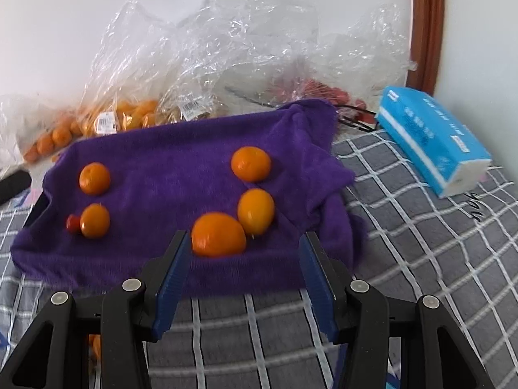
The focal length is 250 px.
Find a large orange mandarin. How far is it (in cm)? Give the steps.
Pixel: (255, 210)
Opposite edges: (255, 188), (255, 235)
Size in the image = 235 - 188 = 47 px
Actual size: about 4.0 cm
Distance from the camera = focal length * actual size / size in the image = 250 * 4.0 / 47 = 21.3 cm
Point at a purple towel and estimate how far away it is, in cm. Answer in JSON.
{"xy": [171, 175], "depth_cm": 28.9}
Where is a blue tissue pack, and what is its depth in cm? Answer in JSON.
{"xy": [449, 157], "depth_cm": 19.4}
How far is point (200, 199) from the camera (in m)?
0.253
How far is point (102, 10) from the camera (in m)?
0.336
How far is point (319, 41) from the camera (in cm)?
40.8
